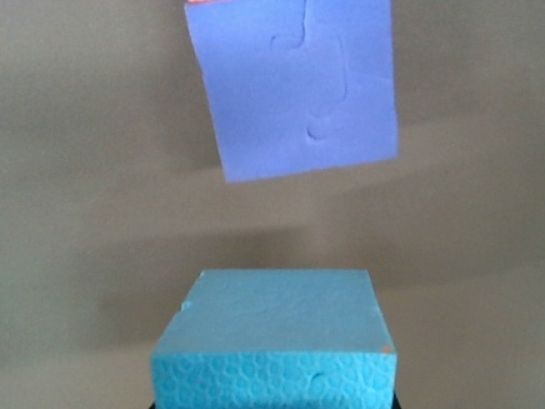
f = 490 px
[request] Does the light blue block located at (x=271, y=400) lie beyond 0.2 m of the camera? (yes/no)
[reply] No
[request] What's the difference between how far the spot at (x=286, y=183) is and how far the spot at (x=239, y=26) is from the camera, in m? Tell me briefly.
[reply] 0.090 m behind.
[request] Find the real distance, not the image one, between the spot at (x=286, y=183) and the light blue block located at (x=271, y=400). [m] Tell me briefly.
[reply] ~0.135 m
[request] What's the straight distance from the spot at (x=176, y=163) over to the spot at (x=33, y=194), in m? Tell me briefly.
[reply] Around 0.070 m, point to point.
